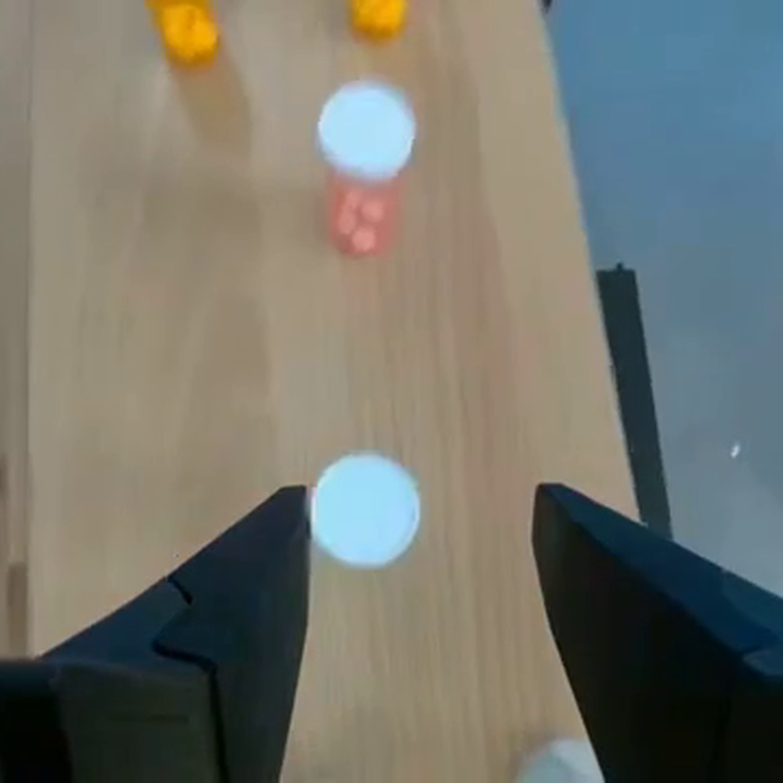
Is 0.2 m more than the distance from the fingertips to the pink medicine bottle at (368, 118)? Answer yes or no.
Yes.
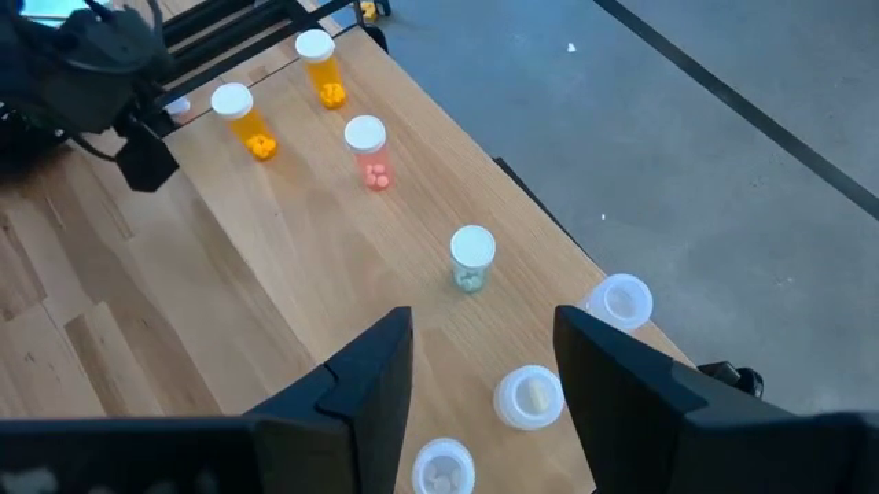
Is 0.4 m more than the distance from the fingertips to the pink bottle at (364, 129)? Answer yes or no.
Yes.
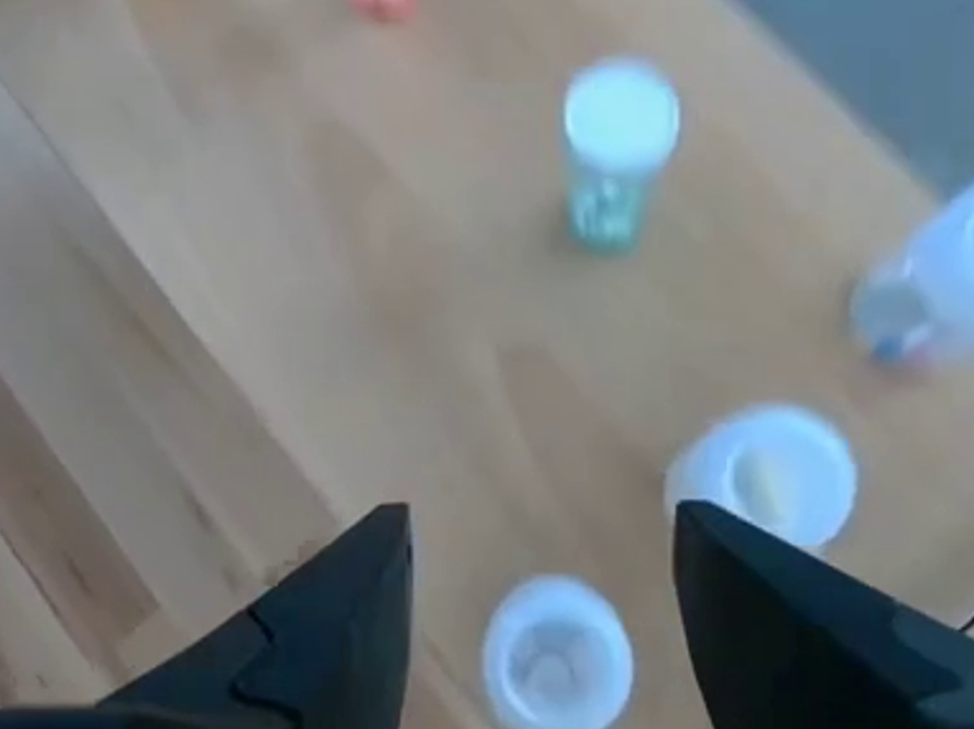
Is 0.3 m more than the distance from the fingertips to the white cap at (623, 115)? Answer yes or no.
Yes.
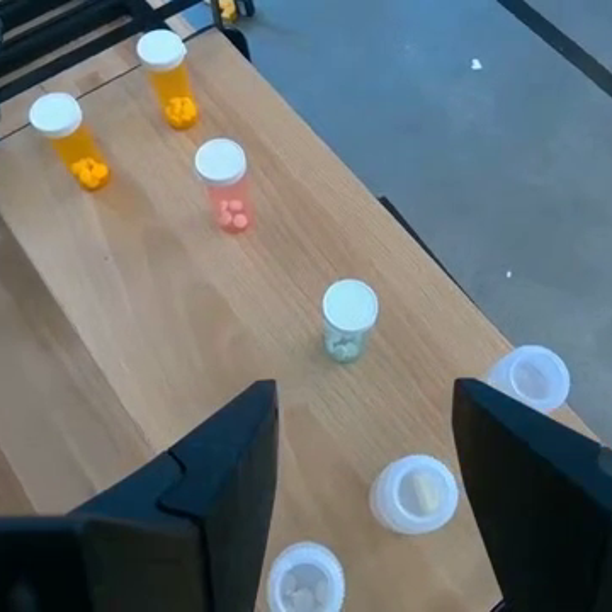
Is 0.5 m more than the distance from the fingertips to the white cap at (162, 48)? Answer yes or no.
Yes.
